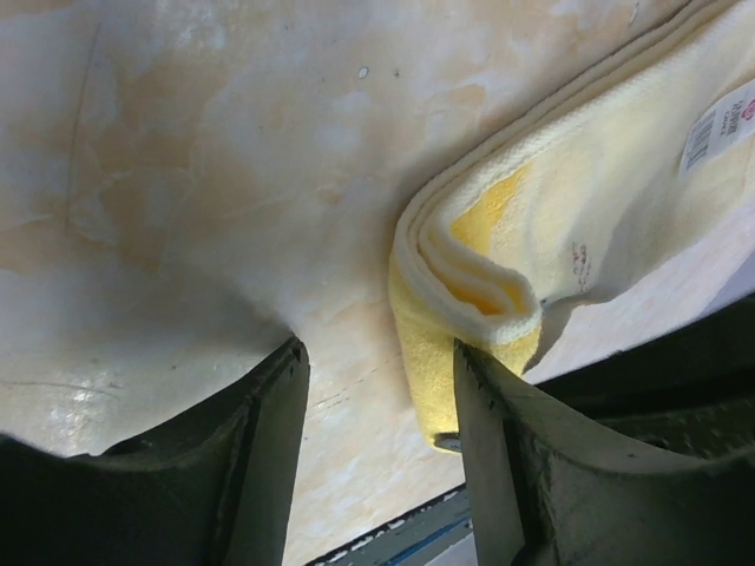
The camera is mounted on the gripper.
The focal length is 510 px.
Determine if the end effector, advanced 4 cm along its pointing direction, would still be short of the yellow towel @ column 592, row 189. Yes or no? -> yes
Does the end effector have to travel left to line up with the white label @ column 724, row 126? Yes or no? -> no
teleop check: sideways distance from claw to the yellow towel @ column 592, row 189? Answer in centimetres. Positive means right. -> 7.6
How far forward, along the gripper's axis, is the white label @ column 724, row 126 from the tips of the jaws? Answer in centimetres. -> 10.4
